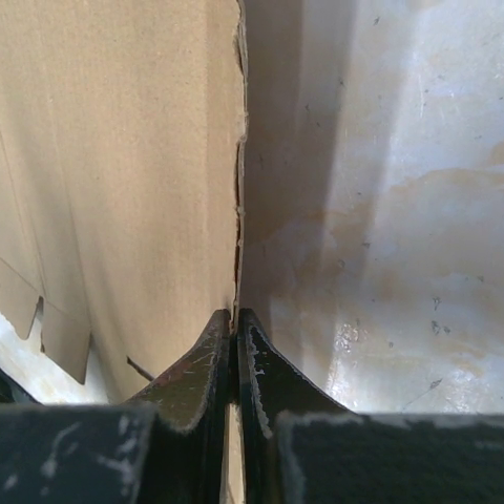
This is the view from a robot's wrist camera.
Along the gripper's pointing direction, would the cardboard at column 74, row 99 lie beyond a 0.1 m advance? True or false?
false

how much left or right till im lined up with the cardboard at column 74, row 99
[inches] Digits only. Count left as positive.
2.5

